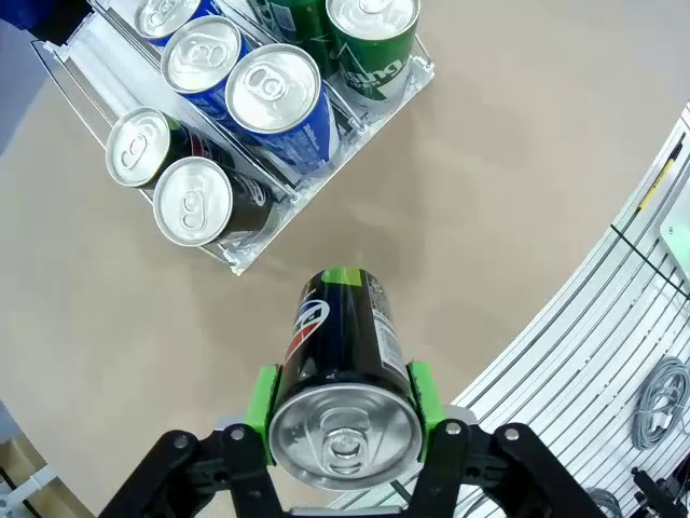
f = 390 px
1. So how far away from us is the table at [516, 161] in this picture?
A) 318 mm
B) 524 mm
A
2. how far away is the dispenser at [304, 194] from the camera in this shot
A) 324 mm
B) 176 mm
A
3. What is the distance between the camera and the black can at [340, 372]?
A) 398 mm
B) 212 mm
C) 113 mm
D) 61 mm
C
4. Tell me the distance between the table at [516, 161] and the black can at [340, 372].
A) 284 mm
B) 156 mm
A
